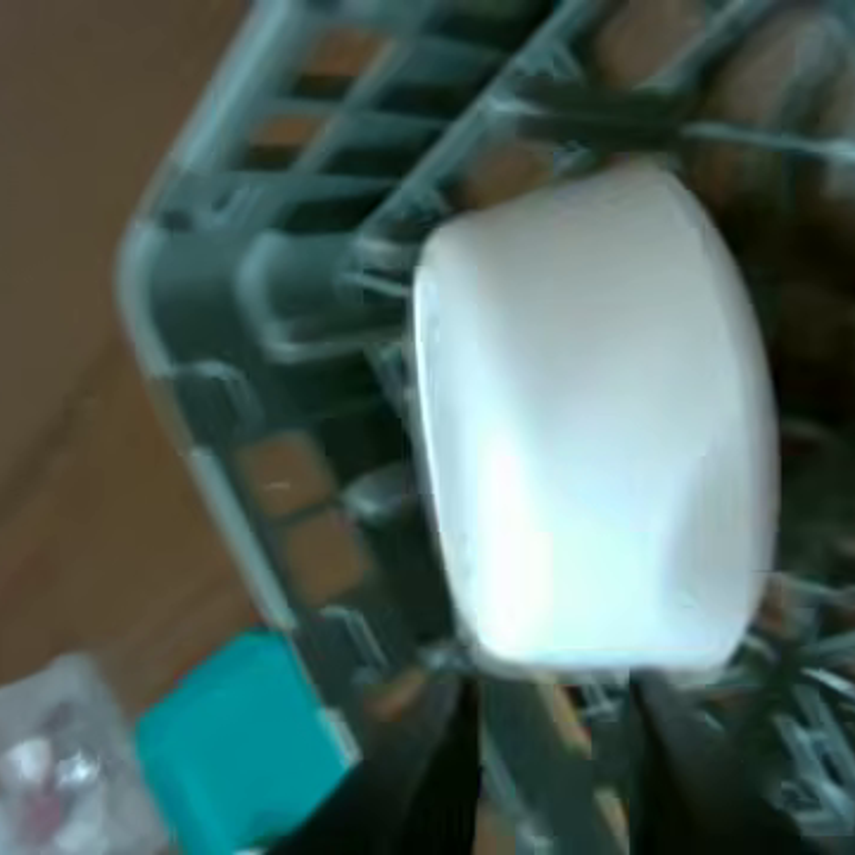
Q1. Compared with panning left, does panning the camera right carry less or more chance of the grey dishwasher rack at (245, 307) blocking the middle of the view?
A1. less

Q2. If you had to point to where the grey dishwasher rack at (245, 307) isn't, would you point right or left of centre?
A2. right

Q3. For someone facing the lens head-on, which arm, left or right, would have to reach across their body to touch the white bowl at (599, 416)?
A3. right

Q4. Suppose you stand behind the camera facing the same way. Which shoulder, right or left, is the white bowl at (599, 416) closer to?
A4. right

